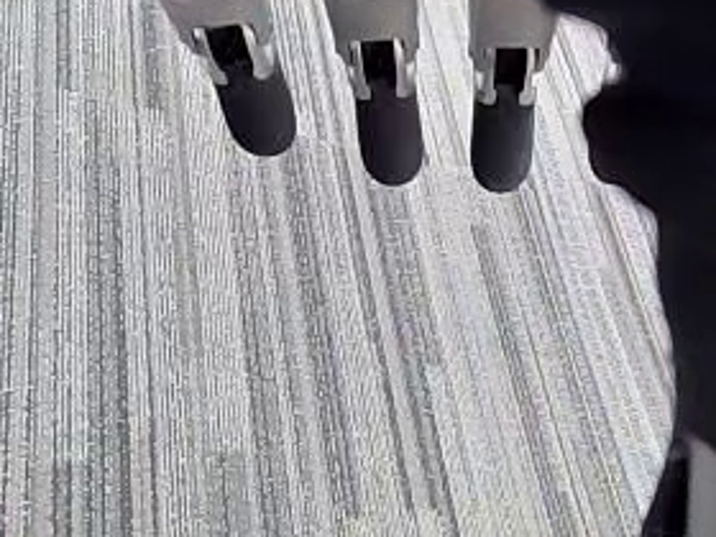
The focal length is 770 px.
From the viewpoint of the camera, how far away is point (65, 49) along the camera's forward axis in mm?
722

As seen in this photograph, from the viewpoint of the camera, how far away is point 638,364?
0.86 meters

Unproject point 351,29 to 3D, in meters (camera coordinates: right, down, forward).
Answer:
(0.000, -0.043, 0.143)

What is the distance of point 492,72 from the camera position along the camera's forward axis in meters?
0.16

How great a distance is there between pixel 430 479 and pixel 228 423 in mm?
176

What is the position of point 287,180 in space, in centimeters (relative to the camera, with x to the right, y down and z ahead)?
(-6.3, -8.3, 75.8)

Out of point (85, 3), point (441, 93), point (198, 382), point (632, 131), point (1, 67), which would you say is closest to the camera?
point (632, 131)

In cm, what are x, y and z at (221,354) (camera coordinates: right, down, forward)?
(-10.4, 6.8, 63.1)

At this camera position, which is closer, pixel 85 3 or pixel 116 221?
pixel 116 221

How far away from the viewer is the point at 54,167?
65.5 cm

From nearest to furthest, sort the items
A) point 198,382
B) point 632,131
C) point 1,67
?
point 632,131 → point 198,382 → point 1,67

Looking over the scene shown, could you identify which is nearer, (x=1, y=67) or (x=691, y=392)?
(x=691, y=392)

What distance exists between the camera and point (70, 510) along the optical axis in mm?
524

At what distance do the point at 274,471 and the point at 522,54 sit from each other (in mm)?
491

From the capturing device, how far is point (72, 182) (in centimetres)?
65.5

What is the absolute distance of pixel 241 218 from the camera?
28.00 inches

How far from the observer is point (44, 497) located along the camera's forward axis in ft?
1.72

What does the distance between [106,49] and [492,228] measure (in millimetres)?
412

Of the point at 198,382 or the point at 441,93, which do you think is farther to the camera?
the point at 441,93

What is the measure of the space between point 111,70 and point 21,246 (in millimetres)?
202

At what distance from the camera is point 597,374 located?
0.81 m

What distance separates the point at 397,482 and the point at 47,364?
275 mm

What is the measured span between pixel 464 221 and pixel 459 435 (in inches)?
10.16
